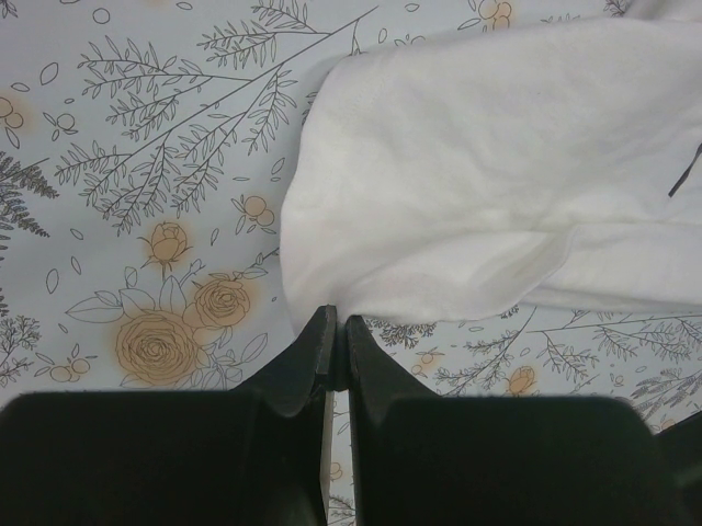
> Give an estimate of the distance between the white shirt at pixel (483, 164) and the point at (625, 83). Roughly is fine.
0.07 meters.
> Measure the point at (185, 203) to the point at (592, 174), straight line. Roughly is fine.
0.20 meters.
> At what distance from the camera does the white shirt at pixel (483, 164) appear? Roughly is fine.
0.20 meters.
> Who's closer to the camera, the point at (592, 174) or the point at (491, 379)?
The point at (592, 174).
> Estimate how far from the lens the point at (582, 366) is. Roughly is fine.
0.27 meters.
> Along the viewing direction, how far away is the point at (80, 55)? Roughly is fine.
0.17 meters.
